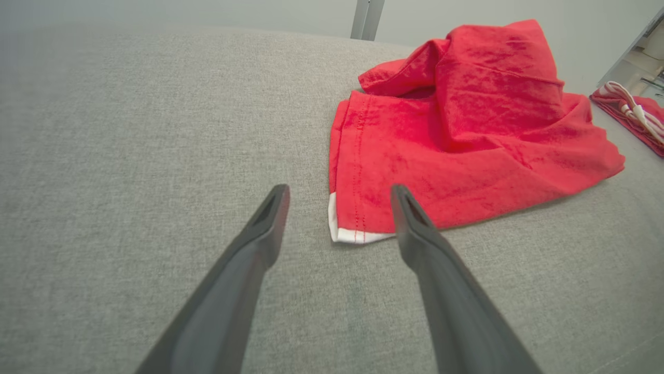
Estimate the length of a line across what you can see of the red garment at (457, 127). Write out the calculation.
Actual span ≈ 14.7 cm
Opposite edges: (432, 40), (484, 219)
Span in the image = sqrt((484 - 432)^2 + (219 - 40)^2) = 186 px
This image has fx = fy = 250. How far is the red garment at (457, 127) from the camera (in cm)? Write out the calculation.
Depth = focal length * actual span / span in the image = 250 * 14.7 / 186 = 19.8 cm
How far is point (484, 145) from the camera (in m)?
0.20
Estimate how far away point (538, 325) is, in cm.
15.3
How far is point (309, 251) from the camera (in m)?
0.15
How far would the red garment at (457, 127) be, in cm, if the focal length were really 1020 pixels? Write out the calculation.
Depth = focal length * actual span / span in the image = 1020 * 14.7 / 186 = 80.6 cm
